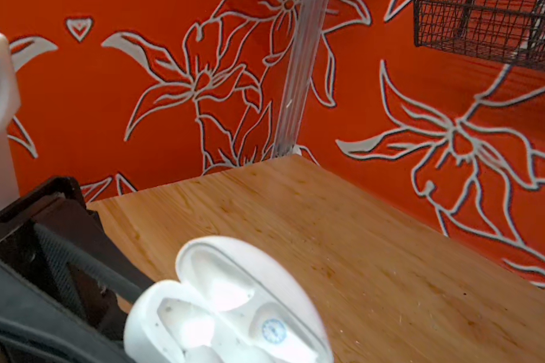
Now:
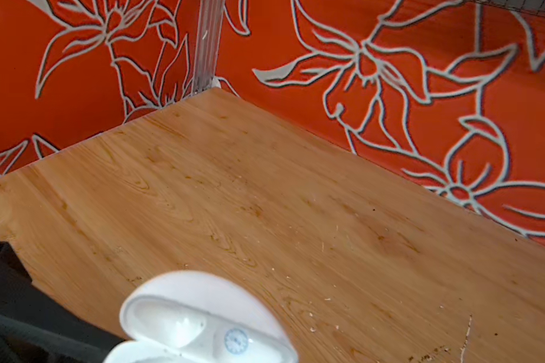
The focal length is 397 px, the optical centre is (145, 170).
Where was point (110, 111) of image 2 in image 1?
[189, 163]
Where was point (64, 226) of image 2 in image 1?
[134, 254]
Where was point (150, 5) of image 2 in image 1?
[238, 70]
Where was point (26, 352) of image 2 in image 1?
moved
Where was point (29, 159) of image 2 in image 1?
[110, 194]
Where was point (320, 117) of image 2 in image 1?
[408, 194]
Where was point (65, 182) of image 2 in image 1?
[141, 216]
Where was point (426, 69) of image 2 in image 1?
[532, 152]
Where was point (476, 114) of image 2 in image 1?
out of view
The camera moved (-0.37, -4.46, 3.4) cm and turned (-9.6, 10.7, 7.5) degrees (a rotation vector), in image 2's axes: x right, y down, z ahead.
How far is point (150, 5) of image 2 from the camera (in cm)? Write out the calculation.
In image 1: (238, 70)
Lens distortion: small, but non-square pixels can throw off triangulation
Depth: about 73.0 cm
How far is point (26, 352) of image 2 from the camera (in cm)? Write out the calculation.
In image 1: it moved, so can't triangulate
Depth: about 14.6 cm
